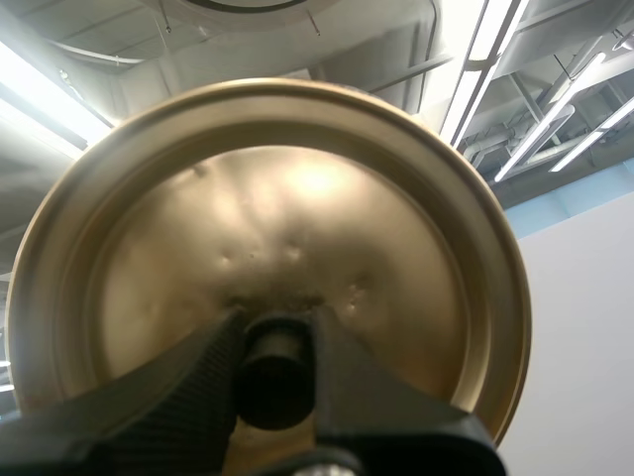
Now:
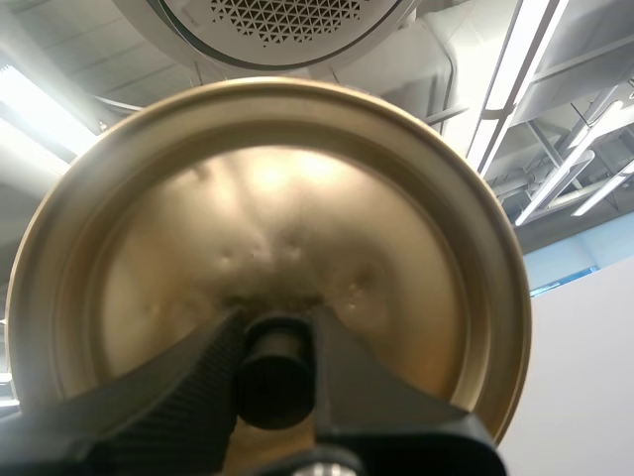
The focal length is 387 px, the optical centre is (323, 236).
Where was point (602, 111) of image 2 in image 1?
[585, 64]
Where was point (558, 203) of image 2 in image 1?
[536, 159]
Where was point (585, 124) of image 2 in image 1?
[568, 77]
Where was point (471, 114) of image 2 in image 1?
[454, 65]
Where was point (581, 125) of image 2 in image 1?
[564, 78]
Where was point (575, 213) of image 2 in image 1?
[552, 169]
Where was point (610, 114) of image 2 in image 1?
[592, 67]
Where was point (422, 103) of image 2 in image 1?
[404, 52]
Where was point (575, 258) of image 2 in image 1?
[550, 213]
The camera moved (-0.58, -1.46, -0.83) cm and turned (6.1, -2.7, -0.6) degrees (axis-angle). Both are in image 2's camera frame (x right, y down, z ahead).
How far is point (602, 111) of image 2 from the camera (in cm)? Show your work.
Match in image 1: (585, 64)
Lens distortion: small
With the camera's turn undone = (585, 64) rotated by (-6.1, 2.7, 0.6) degrees = (603, 109)
Disparity in y = 109 − 111 = -2 px, too small to triangulate
Depth ≈ 294.7 cm
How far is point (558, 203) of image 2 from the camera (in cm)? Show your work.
Match in image 1: (536, 159)
Lens distortion: small
With the camera's turn undone = (536, 159) rotated by (-6.1, 2.7, 0.6) degrees = (558, 202)
Disparity in y = 202 − 203 = -1 px, too small to triangulate
Depth ≈ 428.6 cm
